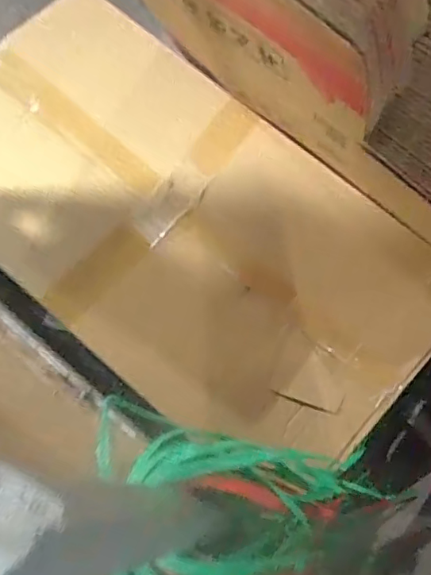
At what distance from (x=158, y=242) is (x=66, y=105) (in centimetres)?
20.2

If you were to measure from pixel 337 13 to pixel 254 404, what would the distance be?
1.036 ft

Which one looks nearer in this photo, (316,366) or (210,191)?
(316,366)

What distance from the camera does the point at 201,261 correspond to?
0.577m

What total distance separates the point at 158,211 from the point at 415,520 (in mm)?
649

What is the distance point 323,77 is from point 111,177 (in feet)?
0.924

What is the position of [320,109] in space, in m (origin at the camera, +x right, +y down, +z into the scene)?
(0.097, -0.149, 0.470)

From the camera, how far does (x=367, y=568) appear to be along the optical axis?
2.510 feet

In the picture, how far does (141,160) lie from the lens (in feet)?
2.132

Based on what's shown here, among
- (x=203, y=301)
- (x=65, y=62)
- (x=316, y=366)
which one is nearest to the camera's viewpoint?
(x=316, y=366)

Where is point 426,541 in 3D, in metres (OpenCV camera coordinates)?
(0.356, 0.434, 0.769)

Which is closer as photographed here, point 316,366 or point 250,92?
point 316,366

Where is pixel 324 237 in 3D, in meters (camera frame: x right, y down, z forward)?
(0.120, -0.049, 0.550)

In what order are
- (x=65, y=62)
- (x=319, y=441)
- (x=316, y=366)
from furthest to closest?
(x=65, y=62), (x=316, y=366), (x=319, y=441)

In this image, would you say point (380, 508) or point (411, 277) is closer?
point (411, 277)

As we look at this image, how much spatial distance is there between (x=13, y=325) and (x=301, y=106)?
0.319 m

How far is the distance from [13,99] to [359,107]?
17.52 inches

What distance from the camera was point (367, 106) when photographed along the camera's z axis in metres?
0.408

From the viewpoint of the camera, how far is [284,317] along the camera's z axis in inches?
21.09

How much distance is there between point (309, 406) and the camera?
475mm

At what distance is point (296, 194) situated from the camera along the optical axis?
0.566m

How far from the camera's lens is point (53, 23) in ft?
2.470

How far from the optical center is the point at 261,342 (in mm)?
526
